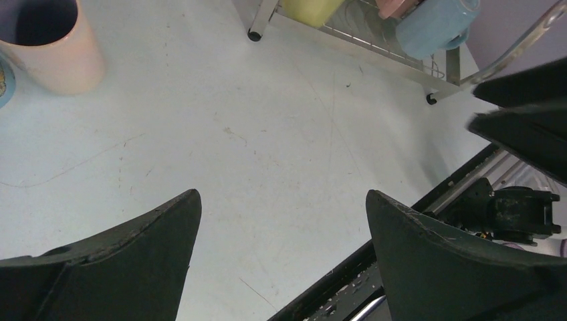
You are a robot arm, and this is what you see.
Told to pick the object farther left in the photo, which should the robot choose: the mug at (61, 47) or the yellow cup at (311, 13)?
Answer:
the mug
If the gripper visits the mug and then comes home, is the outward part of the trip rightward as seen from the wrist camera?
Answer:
no
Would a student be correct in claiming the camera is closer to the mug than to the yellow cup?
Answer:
yes
